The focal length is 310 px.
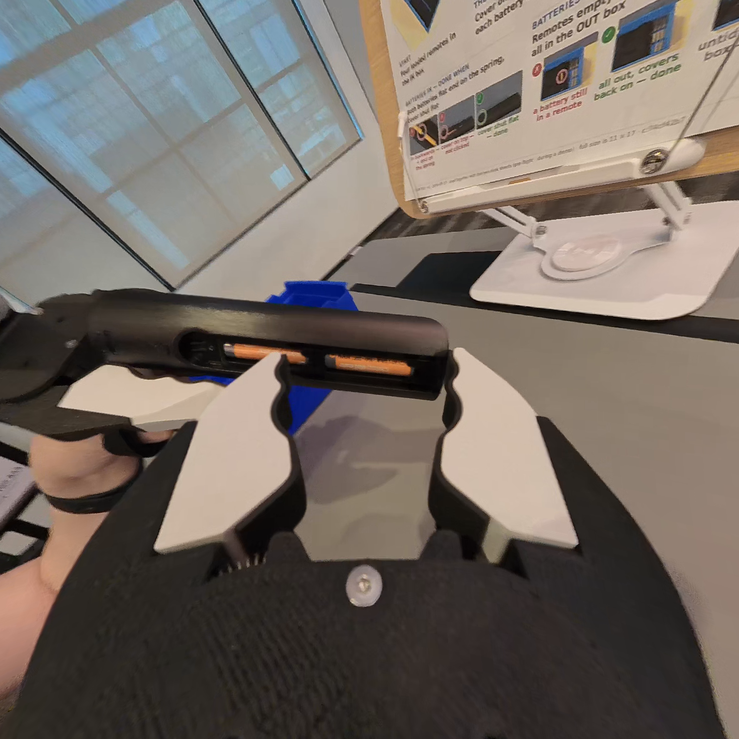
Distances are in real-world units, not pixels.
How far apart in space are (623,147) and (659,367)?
0.516 feet

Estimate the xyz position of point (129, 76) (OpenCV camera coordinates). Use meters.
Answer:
(-1.596, -1.946, 2.062)

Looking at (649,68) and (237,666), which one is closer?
(237,666)

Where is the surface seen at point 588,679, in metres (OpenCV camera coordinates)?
(0.029, 0.041, 0.041)

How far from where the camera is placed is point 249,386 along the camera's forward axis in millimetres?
104

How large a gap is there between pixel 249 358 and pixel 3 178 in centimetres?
298.6

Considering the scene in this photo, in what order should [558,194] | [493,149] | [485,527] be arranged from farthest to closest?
[493,149] → [558,194] → [485,527]

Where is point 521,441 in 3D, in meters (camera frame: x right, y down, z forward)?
(0.040, 0.019, 0.083)

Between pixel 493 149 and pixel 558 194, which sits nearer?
pixel 558 194

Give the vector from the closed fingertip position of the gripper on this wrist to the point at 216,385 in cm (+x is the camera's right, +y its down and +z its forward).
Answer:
(-7.7, 1.5, 1.2)

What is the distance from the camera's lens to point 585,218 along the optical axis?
0.396m

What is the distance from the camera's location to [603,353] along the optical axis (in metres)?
0.269

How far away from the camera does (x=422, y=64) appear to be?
0.279 meters

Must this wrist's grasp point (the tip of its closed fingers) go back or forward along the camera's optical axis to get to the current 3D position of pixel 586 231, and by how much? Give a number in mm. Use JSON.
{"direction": "forward", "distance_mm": 231}

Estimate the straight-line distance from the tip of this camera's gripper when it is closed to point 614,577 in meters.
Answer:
0.110

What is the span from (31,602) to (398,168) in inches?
22.65

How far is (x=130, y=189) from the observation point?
2.200 metres

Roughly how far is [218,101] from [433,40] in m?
2.982

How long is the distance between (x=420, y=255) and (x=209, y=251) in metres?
2.540

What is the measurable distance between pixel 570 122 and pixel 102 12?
321.6cm

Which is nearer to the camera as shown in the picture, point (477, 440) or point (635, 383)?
point (477, 440)

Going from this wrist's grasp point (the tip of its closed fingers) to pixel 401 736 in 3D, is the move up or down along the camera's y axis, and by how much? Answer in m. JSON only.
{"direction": "down", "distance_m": 0.050}

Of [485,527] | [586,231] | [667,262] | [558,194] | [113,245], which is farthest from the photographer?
[113,245]

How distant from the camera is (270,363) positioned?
0.117m

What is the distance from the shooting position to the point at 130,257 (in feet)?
7.515

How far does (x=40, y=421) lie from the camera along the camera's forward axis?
15.1 cm

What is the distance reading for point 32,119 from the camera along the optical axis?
187.8 cm
